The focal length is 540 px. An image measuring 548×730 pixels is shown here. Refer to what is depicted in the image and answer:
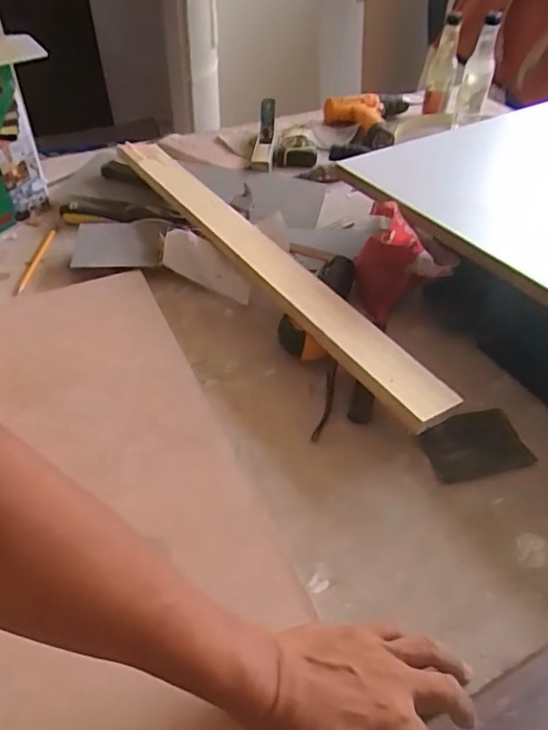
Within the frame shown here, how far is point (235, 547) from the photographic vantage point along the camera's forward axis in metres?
0.475

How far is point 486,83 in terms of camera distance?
1.057 m

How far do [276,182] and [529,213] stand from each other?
1.188m

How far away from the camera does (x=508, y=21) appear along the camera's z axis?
5.655 feet

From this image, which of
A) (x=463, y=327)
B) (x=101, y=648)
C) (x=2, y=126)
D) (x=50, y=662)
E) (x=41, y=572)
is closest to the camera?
(x=41, y=572)

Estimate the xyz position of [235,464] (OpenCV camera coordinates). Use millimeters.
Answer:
(-39, 101, 540)

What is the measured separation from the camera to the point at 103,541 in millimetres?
281

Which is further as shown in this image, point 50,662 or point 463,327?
point 463,327

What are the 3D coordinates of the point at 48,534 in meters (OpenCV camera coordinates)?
(-0.110, 0.083, 0.263)

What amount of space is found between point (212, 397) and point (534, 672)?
0.984 meters

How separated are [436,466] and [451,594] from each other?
0.126 m

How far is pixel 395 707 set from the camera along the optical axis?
34.7cm

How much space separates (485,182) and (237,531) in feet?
3.355

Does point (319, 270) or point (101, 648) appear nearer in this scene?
point (101, 648)

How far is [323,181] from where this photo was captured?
959mm

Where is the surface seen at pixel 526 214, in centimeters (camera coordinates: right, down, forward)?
(83.0, -49.4, 175.6)

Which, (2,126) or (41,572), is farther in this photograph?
(2,126)

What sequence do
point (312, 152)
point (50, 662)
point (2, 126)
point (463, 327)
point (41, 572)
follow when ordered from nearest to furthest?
point (41, 572)
point (50, 662)
point (463, 327)
point (2, 126)
point (312, 152)

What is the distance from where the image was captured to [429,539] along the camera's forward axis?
497 millimetres

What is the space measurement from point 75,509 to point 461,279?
53.8 cm

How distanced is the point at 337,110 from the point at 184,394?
2.696 feet

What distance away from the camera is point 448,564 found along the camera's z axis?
0.485 metres

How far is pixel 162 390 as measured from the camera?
0.596 meters
